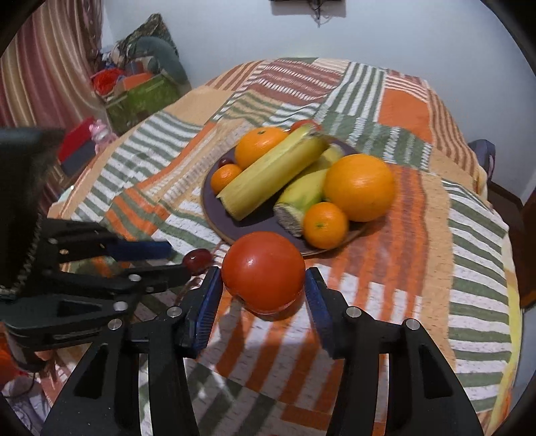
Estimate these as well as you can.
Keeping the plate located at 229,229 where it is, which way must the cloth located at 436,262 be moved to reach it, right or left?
left

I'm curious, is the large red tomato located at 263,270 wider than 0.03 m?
yes

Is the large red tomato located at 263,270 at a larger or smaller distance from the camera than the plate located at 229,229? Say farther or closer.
closer

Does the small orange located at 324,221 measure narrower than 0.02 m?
no

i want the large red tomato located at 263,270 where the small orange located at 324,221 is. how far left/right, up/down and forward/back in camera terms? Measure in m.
right 0.043, up 0.025, forward 0.036

